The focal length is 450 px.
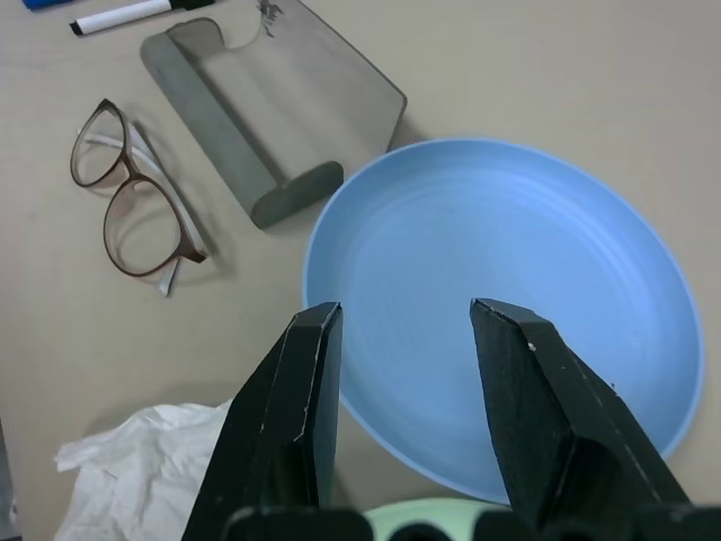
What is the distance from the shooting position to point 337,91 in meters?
0.29

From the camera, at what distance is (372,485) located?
184 mm

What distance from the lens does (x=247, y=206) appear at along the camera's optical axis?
0.23 meters

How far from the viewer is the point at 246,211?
22.8 cm

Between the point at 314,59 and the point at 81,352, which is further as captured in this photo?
the point at 314,59

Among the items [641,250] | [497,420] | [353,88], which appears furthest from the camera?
[353,88]

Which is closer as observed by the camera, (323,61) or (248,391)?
(248,391)

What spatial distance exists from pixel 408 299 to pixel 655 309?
124 millimetres

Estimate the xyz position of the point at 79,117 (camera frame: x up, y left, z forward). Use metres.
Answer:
(0.095, 0.168, 0.269)

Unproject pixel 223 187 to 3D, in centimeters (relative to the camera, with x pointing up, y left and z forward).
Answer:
(4.8, 7.4, 25.0)

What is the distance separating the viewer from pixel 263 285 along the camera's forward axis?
22.5 centimetres

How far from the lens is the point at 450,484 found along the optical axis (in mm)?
156

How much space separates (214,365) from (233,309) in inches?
1.13

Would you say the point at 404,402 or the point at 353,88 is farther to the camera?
the point at 353,88

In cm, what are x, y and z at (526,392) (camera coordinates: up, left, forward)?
(-2.0, -2.8, 7.3)

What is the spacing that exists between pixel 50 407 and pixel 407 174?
20.0cm

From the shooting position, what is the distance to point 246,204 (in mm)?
226

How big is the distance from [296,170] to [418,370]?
131 mm

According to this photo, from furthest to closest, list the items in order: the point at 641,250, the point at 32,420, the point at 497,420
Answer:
1. the point at 641,250
2. the point at 32,420
3. the point at 497,420

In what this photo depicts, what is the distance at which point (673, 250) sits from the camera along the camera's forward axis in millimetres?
255

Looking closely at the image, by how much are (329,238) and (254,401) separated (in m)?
0.15

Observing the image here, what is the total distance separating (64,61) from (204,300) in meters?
0.21

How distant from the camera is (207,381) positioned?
200 mm
